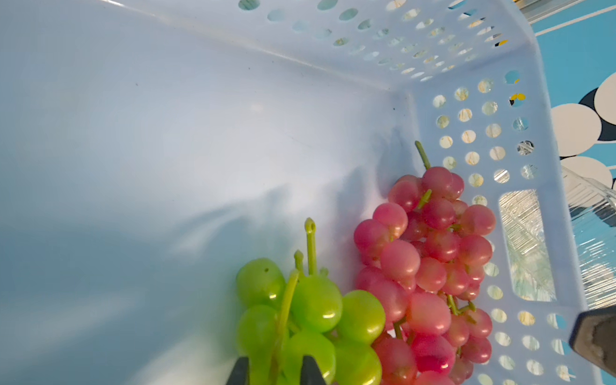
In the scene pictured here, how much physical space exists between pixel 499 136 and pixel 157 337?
243 mm

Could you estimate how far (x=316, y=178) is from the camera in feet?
0.539

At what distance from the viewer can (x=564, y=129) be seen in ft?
1.871

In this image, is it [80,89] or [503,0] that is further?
[503,0]

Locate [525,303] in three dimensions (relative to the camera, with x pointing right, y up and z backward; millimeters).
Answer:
(144, -70, -232)

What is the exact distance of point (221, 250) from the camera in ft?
0.391

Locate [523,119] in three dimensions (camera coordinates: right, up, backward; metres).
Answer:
(0.141, 0.045, -0.232)

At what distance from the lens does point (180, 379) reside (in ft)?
0.339

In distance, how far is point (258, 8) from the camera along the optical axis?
12.4cm

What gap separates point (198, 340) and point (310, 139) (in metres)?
0.102

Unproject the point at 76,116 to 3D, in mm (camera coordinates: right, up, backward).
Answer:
(-70, 22, -87)

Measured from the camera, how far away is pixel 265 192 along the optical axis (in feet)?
0.452

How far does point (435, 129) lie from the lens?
263 mm

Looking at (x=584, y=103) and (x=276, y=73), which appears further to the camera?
(x=584, y=103)

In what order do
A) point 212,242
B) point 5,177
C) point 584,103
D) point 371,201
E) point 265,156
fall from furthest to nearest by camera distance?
point 584,103 → point 371,201 → point 265,156 → point 212,242 → point 5,177

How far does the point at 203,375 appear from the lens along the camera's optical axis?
0.359 feet

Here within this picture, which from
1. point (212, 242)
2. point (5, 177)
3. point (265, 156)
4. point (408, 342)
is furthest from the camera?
point (408, 342)

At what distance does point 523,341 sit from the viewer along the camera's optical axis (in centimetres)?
23.4

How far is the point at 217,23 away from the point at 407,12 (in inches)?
3.60

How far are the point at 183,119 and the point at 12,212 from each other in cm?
5.8

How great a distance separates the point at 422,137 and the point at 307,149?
0.465ft

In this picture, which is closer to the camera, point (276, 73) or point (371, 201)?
point (276, 73)
